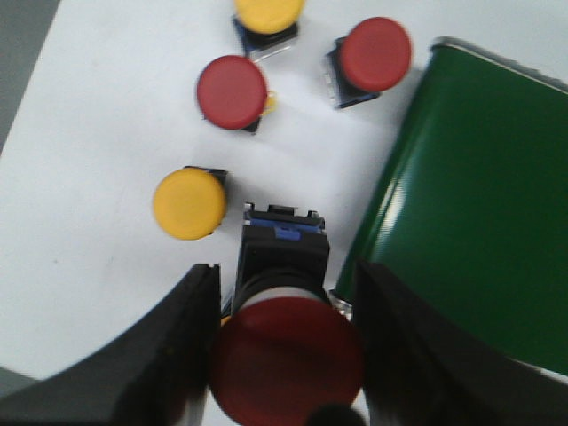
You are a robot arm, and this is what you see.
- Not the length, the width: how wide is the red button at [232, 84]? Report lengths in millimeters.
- 36 mm or so.
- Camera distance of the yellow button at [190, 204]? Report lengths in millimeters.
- Estimated at 230 mm.
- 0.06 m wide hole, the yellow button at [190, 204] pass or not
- Yes.
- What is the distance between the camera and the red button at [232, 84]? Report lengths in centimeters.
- I'd say 22.9 cm.
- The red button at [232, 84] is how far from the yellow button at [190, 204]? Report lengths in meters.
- Estimated: 0.067 m.
